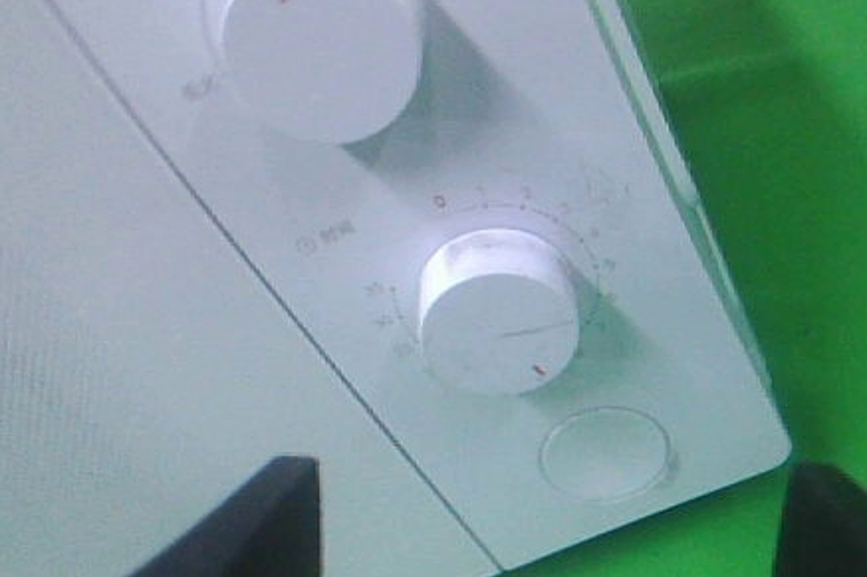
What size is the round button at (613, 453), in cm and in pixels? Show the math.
Physical span ≈ 3.4 cm
Opposite edges: (544, 474), (667, 437)
Apparent span = √((667 - 544)² + (474 - 437)²) = 128 px
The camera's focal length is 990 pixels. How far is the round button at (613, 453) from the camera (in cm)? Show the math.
Distance from the camera = focal length × physical span / apparent span = 990 × 3.4 / 128 = 26.3 cm
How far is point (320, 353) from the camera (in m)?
0.240
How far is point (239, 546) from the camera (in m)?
0.090
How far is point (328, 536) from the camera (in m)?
0.275
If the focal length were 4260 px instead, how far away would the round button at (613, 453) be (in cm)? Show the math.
Distance from the camera = focal length × physical span / apparent span = 4260 × 3.4 / 128 = 113.2 cm
